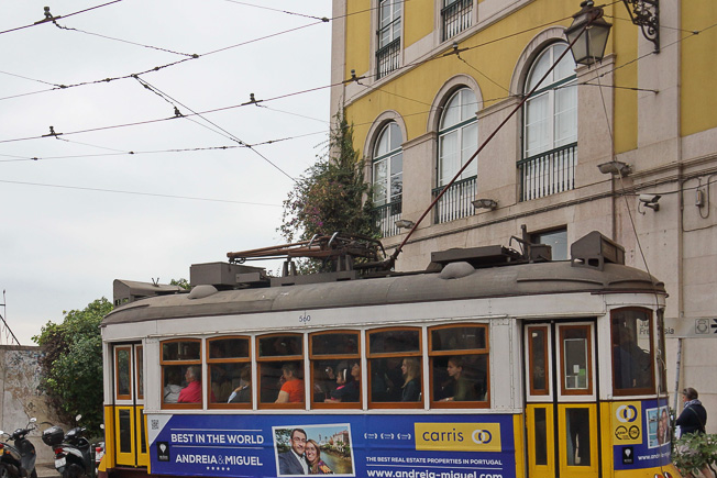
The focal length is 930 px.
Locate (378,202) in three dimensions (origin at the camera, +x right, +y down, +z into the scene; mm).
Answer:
(499, -906, 23905)

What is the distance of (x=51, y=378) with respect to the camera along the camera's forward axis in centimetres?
2049

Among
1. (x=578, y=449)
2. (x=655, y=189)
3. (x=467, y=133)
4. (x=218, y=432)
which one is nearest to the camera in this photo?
(x=578, y=449)

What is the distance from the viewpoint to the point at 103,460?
13.4 metres

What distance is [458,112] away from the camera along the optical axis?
21289 millimetres

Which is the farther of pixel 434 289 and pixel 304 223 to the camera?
pixel 304 223

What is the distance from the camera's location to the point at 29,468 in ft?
59.5

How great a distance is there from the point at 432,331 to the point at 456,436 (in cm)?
122

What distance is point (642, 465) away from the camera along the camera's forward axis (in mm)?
9719

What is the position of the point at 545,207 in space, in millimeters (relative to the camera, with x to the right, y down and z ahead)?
(3511, -580, 17977)

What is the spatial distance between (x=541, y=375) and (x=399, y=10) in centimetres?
1536

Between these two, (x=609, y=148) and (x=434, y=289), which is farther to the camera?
(x=609, y=148)

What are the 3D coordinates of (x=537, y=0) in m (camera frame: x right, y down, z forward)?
(3.45, -4.62, 18.89)

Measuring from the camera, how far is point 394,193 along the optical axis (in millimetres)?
23399

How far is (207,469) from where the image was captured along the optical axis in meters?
12.1

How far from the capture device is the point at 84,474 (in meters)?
17.6

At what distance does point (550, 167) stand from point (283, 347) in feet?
28.2

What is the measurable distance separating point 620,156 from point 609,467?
8223 millimetres

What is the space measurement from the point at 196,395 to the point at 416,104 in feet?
39.1

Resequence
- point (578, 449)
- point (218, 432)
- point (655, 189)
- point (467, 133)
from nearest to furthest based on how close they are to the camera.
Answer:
point (578, 449) → point (218, 432) → point (655, 189) → point (467, 133)

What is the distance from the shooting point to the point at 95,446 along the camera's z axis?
54.3 feet

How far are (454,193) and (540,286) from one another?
11.0m

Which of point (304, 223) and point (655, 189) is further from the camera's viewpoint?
point (304, 223)
